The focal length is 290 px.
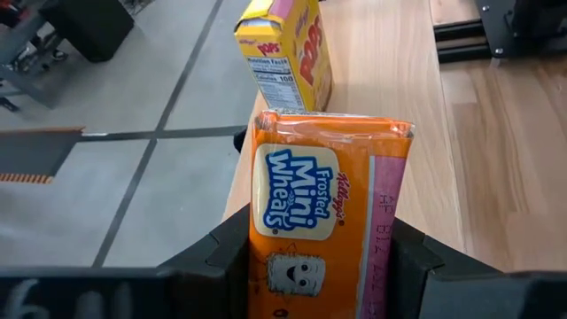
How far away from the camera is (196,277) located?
0.04m

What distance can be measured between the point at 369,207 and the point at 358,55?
29.3cm

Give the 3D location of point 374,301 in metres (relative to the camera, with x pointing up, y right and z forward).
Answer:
(-0.036, 0.023, 0.073)

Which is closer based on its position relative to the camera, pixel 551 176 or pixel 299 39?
pixel 299 39

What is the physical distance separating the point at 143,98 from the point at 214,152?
0.97 m

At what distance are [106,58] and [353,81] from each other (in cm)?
316.0

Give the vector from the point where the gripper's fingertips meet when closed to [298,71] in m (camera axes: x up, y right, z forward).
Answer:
(0.089, 0.000, 0.111)

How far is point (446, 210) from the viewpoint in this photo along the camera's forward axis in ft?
0.69

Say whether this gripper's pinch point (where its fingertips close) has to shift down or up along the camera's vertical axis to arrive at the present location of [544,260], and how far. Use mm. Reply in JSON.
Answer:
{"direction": "down", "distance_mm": 84}

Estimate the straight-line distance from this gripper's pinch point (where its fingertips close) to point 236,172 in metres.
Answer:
0.19

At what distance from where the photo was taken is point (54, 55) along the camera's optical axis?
289.5 cm

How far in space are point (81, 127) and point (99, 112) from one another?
17.3 cm

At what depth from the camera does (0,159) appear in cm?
238.0

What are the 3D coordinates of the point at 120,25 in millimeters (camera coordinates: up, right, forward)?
(1365, -1652, 2834)

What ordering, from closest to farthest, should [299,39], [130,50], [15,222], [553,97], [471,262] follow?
[471,262] < [299,39] < [553,97] < [15,222] < [130,50]

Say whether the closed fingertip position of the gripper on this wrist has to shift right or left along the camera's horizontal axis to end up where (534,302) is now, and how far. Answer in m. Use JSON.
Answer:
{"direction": "right", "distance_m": 0.021}

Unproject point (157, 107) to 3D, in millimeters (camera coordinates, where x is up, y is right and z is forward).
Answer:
(396, -935, 2083)

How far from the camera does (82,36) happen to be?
256.1 cm

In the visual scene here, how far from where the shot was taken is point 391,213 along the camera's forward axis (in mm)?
72

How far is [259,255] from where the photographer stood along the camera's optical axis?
0.07m

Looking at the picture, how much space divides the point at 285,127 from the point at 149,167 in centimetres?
190.0

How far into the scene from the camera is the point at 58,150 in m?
2.19

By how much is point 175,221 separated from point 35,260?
94.6 centimetres

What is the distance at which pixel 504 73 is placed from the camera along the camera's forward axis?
16.74 inches

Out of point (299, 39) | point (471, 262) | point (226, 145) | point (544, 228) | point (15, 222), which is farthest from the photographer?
point (15, 222)

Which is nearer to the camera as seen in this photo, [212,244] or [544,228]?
[212,244]

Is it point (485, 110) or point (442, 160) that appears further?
point (485, 110)
